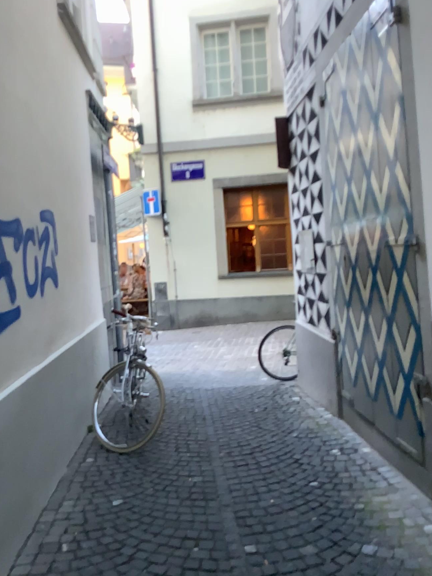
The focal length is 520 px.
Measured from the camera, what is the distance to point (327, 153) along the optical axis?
4.08 m

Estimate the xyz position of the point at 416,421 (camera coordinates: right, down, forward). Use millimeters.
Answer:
(1101, 732, 2877)

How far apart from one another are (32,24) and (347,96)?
2.14 metres

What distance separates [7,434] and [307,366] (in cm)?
300

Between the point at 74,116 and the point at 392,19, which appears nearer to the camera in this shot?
the point at 392,19

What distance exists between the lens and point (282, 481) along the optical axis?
10.7 ft

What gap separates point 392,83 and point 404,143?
1.16ft

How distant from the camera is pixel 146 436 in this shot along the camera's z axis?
4075mm

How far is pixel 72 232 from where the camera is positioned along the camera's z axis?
14.3 feet

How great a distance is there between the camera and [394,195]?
2891 mm

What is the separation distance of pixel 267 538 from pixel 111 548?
77cm

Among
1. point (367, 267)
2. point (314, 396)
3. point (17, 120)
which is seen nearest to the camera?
point (17, 120)

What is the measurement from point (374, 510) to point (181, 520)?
1030 millimetres

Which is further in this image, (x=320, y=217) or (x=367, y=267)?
(x=320, y=217)

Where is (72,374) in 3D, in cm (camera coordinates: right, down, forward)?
(-110, 66, 397)

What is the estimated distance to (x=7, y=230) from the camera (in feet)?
8.88

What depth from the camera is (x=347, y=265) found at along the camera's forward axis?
12.5 feet

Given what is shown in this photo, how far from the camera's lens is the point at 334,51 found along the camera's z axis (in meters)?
3.68

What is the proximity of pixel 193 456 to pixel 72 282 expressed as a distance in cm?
169

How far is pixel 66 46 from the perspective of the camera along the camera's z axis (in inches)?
186

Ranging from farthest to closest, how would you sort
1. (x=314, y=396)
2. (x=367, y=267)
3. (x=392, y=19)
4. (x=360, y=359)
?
(x=314, y=396), (x=360, y=359), (x=367, y=267), (x=392, y=19)

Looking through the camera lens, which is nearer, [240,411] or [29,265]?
[29,265]

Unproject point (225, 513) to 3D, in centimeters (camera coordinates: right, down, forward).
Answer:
(5, 124, 287)
